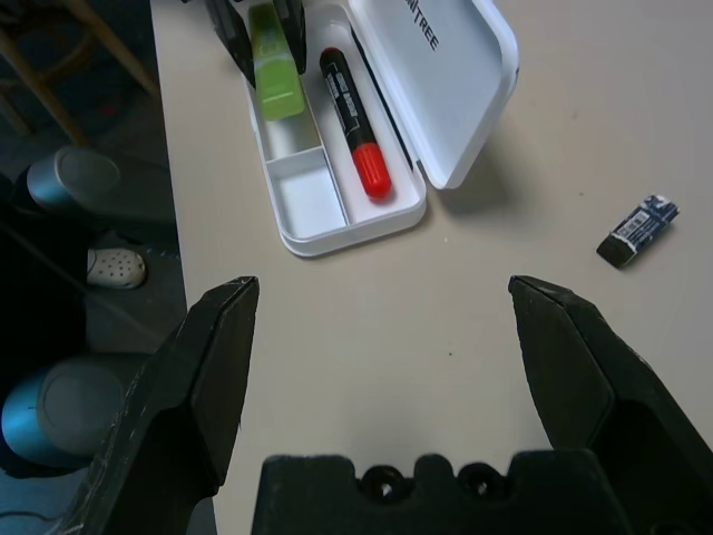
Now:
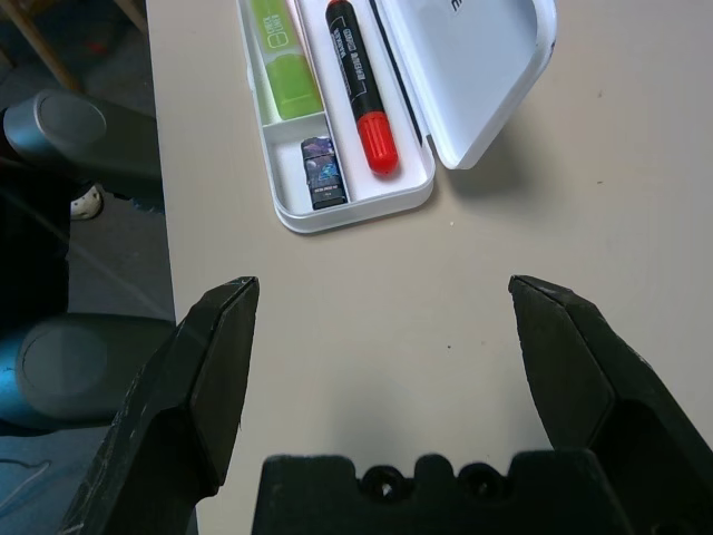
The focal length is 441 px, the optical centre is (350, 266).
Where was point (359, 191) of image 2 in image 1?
[357, 214]
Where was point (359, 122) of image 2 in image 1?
[354, 153]
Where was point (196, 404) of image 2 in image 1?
on the gripper
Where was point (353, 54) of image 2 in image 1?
[346, 94]
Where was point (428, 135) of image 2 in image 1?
[417, 160]
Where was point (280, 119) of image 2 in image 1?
[282, 155]
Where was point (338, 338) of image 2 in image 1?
[344, 351]
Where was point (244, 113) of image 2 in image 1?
[248, 152]
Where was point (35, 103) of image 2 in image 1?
[55, 159]
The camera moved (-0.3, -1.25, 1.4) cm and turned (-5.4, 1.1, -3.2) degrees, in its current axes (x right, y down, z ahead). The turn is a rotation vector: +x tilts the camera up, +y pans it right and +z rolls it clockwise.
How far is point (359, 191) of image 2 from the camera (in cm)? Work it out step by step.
In image 1: (357, 214)
Lens distortion: small
Corrected for the turn = (357, 214) rotated by (5.4, -1.1, 3.2) degrees = (353, 172)
Disparity in y = 172 - 191 = -19 px
Pixels from centre = 172 - 266 = -94 px
Depth = (focal length * move down - pixels from centre * move ahead) / disparity = (441 * (-1.25) - (-94) * 1.4) / (-19) = (-551.25 - (-131.6)) / (-19) = -419.65 / (-19) = 22.1 cm
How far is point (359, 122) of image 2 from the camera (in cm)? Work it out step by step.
In image 1: (354, 153)
Lens distortion: small
Corrected for the turn = (354, 153) rotated by (5.4, -1.1, 3.2) degrees = (353, 108)
Disparity in y = 108 - 122 = -14 px
Pixels from centre = 108 - 266 = -158 px
Depth = (focal length * move down - pixels from centre * move ahead) / disparity = (441 * (-1.25) - (-158) * 1.4) / (-14) = (-551.25 - (-221.2)) / (-14) = -330.05 / (-14) = 23.6 cm
